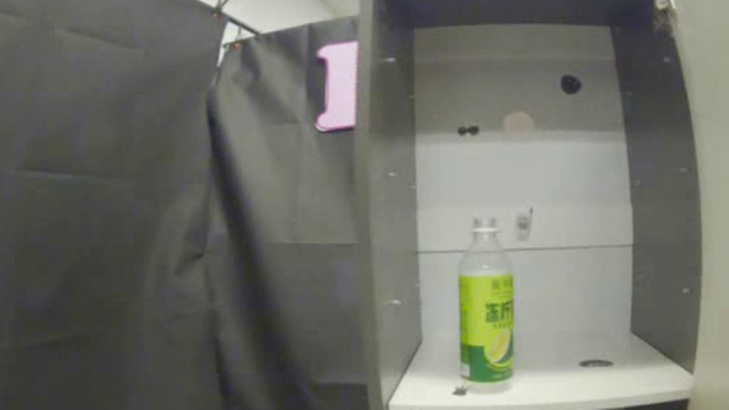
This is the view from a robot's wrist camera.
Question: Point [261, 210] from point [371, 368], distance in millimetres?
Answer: 904

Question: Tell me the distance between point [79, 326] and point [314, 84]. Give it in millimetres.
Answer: 1066

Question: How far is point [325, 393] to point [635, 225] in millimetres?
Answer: 945

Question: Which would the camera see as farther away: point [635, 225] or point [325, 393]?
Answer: point [325, 393]

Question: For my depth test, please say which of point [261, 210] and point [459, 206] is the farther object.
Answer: point [261, 210]

